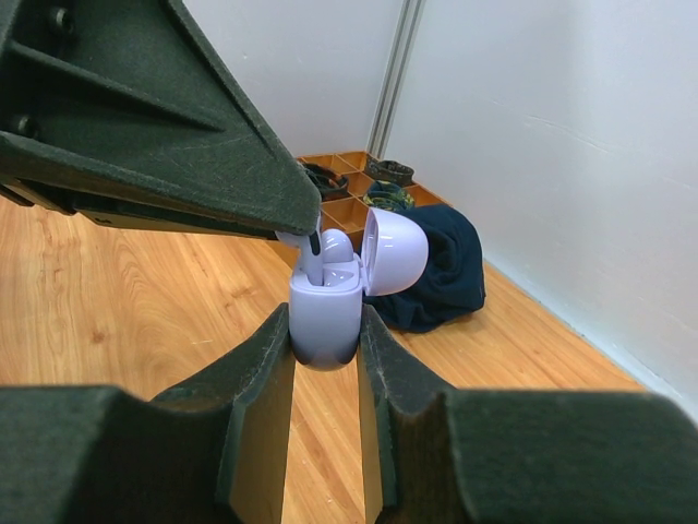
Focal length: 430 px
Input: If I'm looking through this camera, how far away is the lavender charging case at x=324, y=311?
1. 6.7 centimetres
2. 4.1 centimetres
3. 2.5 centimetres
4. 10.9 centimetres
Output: 4.
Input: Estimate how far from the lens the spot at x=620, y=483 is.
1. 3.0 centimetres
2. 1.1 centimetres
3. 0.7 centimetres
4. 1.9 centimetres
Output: 1.
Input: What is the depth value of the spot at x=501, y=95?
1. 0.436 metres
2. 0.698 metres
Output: 2.
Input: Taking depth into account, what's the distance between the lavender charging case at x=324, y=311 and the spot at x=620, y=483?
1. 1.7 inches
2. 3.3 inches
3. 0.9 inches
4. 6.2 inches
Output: 2.
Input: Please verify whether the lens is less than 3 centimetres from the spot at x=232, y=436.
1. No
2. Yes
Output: 1.
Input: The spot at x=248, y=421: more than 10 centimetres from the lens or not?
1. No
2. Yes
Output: 1.
